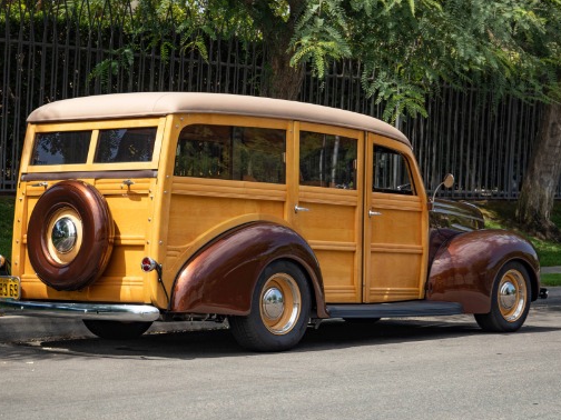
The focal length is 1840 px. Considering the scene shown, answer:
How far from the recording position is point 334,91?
1153 inches

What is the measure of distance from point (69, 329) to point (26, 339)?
0.67 m

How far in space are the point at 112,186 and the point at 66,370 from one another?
6.53 ft

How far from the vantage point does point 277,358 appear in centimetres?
1388

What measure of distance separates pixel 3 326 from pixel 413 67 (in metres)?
6.35

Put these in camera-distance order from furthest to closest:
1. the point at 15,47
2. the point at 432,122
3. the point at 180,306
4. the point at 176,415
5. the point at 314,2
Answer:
the point at 432,122 > the point at 15,47 > the point at 314,2 > the point at 180,306 > the point at 176,415

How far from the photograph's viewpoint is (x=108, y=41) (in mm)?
25714

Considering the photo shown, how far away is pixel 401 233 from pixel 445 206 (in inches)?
63.4

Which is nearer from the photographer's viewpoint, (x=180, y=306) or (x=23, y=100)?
(x=180, y=306)

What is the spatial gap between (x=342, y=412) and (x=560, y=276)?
1564 cm

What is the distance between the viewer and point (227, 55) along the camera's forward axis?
27.3 metres

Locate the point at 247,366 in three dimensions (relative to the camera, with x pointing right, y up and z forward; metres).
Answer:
(-0.24, -1.12, 13.16)

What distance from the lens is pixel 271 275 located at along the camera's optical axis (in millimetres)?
14253

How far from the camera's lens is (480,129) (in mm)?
34711

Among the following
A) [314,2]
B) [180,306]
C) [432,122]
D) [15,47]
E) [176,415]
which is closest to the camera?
[176,415]

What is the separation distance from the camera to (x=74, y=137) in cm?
1490

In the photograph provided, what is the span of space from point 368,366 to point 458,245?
382 cm

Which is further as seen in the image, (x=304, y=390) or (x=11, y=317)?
(x=11, y=317)

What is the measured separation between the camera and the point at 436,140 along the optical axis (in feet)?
109

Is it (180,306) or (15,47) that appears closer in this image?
(180,306)

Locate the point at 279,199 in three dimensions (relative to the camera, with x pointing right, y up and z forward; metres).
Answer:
(0.00, 0.09, 14.84)

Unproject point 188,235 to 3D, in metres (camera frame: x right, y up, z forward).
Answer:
(-0.69, -0.19, 13.86)

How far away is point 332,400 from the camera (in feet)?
35.5
